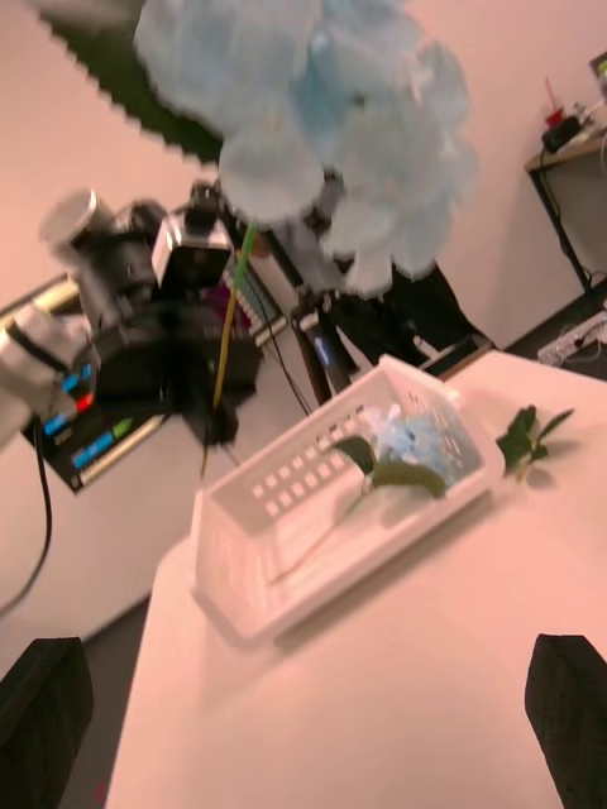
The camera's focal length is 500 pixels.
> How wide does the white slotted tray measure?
35.6 centimeters.
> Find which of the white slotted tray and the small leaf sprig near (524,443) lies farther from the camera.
The white slotted tray.
